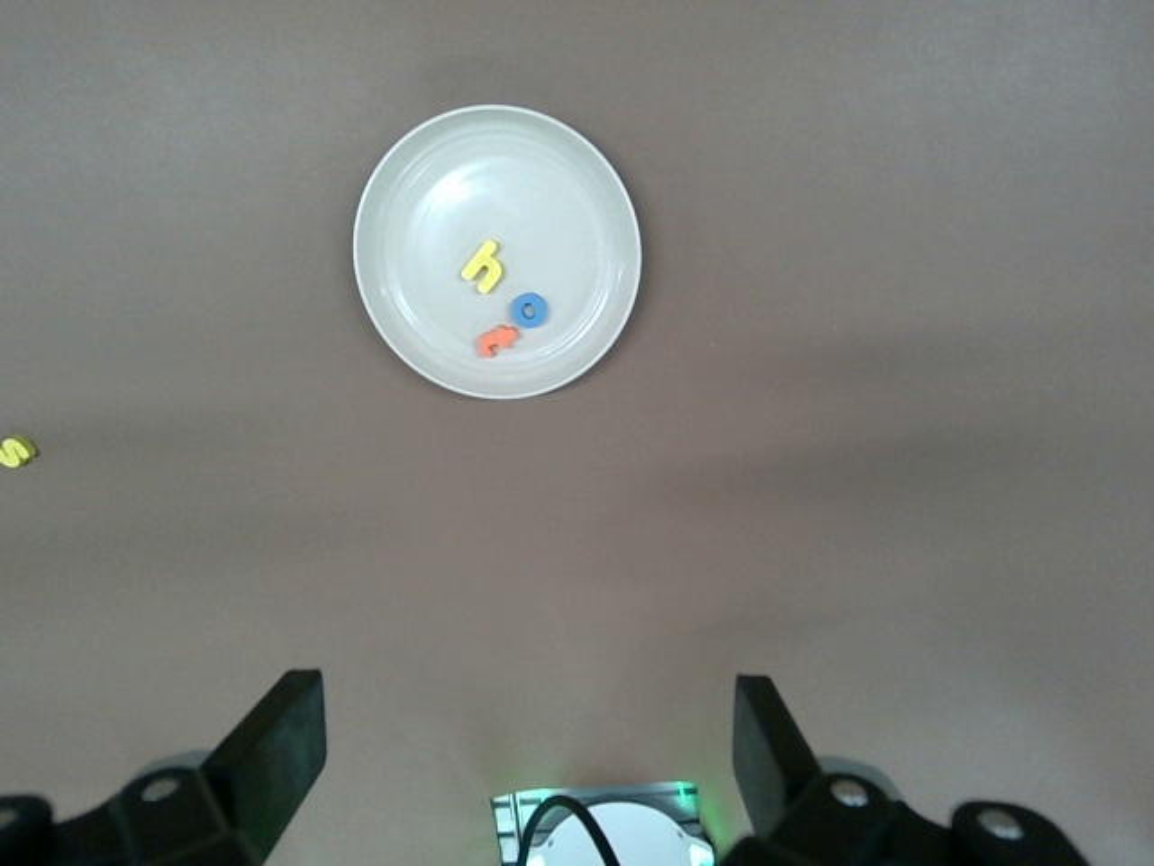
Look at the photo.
Prompt: what depth is the plate at
Answer in cm.
Response: 48.5

Prompt: the plate how wide
Answer in cm.
Response: 19.8

